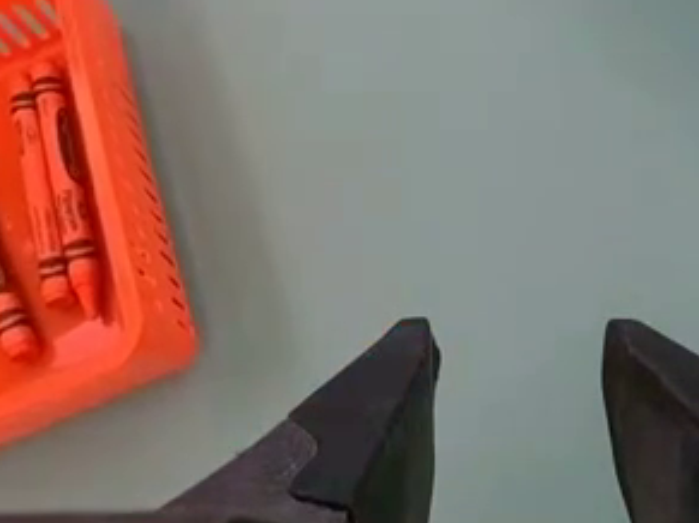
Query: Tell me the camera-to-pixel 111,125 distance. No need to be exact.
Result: 22 cm
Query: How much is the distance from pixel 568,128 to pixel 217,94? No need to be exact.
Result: 12 cm
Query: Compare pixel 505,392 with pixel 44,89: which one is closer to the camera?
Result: pixel 505,392
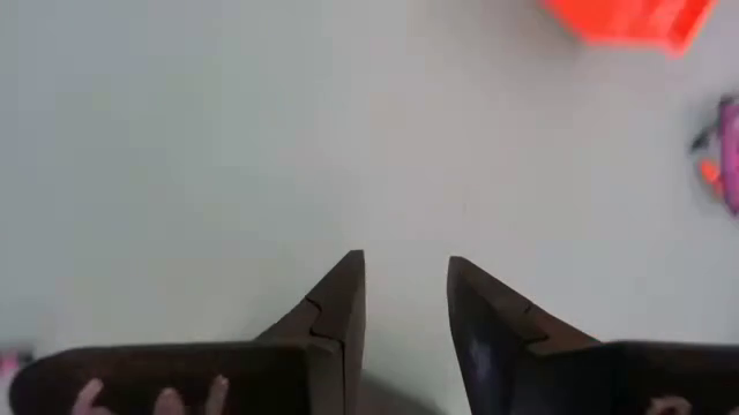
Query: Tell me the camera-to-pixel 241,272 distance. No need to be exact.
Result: 22 cm
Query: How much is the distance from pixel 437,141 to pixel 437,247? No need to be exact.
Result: 7 cm
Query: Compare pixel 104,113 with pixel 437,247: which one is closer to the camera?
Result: pixel 104,113
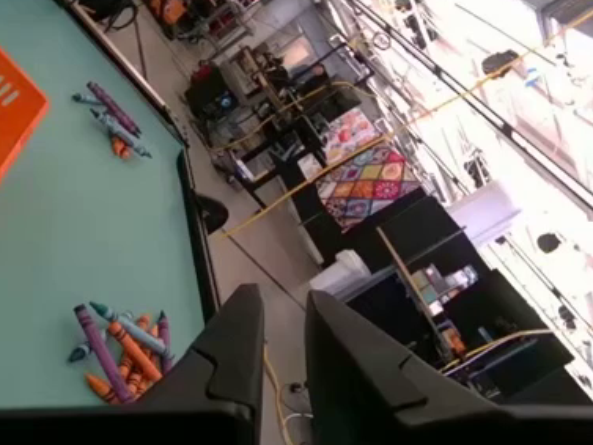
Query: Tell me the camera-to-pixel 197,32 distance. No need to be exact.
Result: 402 cm
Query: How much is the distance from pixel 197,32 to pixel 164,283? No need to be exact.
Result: 390 cm
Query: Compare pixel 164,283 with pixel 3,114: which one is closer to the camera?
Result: pixel 3,114
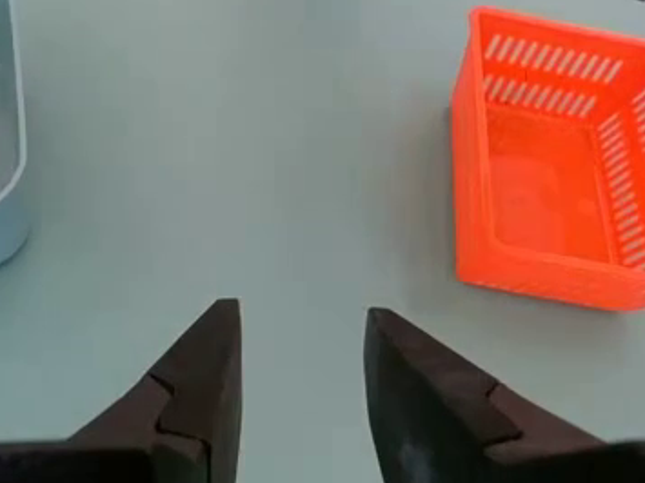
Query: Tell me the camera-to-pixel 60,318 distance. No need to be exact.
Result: 25 cm
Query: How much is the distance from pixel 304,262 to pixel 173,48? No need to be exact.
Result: 16 cm
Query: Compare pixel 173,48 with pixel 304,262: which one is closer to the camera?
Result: pixel 304,262
